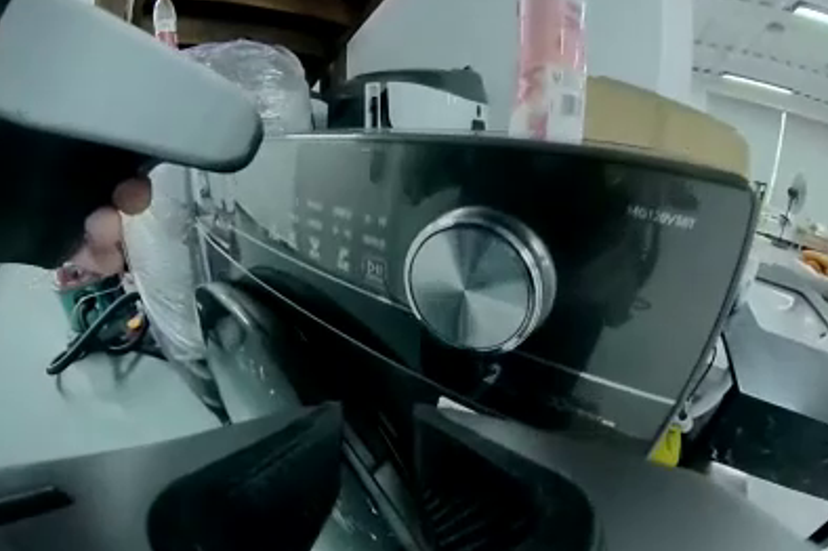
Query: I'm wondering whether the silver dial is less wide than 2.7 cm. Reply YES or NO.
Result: NO.
